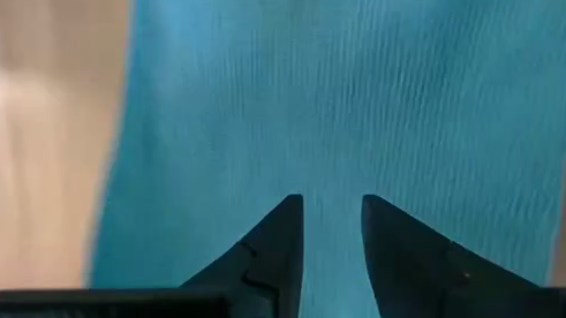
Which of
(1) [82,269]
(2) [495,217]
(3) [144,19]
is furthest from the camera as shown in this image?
(1) [82,269]

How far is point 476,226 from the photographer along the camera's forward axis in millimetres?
125

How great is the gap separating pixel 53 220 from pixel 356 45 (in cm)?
15.9

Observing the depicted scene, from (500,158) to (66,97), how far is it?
0.180 metres

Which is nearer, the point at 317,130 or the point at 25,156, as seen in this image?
the point at 317,130

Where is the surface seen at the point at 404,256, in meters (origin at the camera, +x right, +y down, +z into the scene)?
(0.024, 0.019, 0.072)

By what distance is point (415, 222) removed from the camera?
8.4 cm

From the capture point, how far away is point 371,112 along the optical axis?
132mm

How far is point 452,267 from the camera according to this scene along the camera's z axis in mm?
63

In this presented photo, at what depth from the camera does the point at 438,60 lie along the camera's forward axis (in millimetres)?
124

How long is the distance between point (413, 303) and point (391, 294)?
0.46 inches

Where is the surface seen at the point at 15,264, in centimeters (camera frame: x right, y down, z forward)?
(-13.0, 5.1, 19.0)

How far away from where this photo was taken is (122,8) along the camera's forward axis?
0.159 m

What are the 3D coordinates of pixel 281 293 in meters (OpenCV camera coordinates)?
(0.000, 0.022, 0.062)

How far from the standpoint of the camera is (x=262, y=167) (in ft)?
0.482

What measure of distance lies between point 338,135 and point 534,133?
6.5 centimetres

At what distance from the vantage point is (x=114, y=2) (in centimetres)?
16.0

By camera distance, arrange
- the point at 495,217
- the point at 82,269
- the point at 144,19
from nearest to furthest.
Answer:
the point at 495,217 → the point at 144,19 → the point at 82,269

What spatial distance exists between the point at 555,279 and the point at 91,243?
0.611 feet

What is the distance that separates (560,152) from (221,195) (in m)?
0.122

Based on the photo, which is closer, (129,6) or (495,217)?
(495,217)

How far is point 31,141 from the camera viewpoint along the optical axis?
0.180 metres

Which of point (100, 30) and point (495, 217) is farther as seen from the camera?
point (100, 30)
